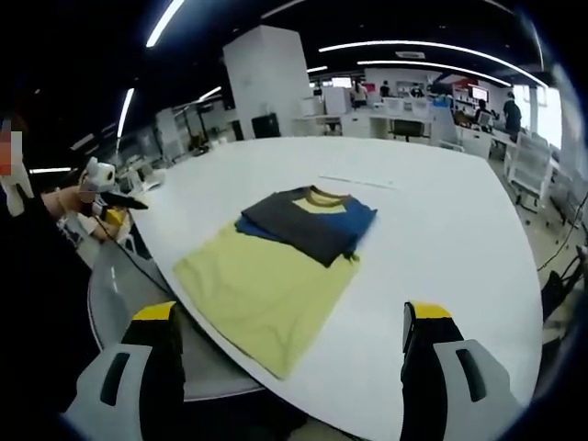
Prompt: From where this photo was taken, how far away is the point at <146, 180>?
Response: 1.35 m

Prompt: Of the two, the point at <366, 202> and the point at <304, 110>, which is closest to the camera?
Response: the point at <366, 202>

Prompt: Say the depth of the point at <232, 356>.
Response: 0.23 m

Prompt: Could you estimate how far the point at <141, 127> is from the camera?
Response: 3.74 m

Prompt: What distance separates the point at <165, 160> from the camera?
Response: 4.64 m

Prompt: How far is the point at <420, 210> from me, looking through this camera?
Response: 0.41 m

